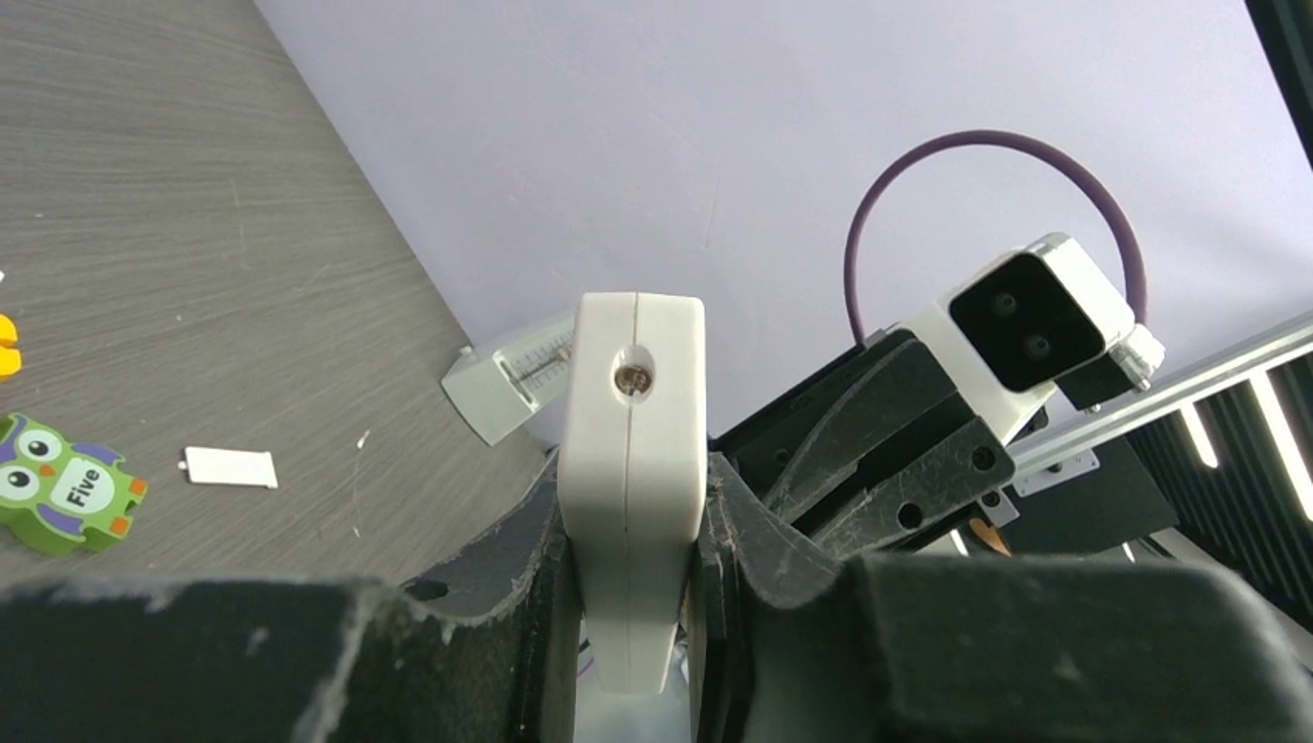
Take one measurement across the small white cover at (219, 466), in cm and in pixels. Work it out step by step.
Physical size ≈ 6.0 cm
Edge pixels: (178, 463), (274, 471)
Size in pixels = sqrt((274 - 178)^2 + (471 - 463)^2) = 96 px
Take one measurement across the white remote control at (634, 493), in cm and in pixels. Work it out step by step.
Physical size ≈ 1.9 cm
Edge pixels: (558, 493), (705, 493)
Size in pixels = 705 - 558 = 147 px
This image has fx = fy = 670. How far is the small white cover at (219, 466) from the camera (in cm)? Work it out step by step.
Distance = focal length * physical size / size in pixels = 670 * 6.0 / 96 = 41.9 cm
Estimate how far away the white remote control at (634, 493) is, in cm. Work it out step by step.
Distance = focal length * physical size / size in pixels = 670 * 1.9 / 147 = 8.7 cm
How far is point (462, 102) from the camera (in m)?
0.796
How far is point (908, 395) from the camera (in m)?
0.218
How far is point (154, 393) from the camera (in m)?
0.412
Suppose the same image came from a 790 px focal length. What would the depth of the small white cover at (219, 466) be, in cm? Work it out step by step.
Distance = focal length * physical size / size in pixels = 790 * 6.0 / 96 = 49.4 cm
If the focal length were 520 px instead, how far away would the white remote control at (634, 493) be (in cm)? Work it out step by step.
Distance = focal length * physical size / size in pixels = 520 * 1.9 / 147 = 6.7 cm
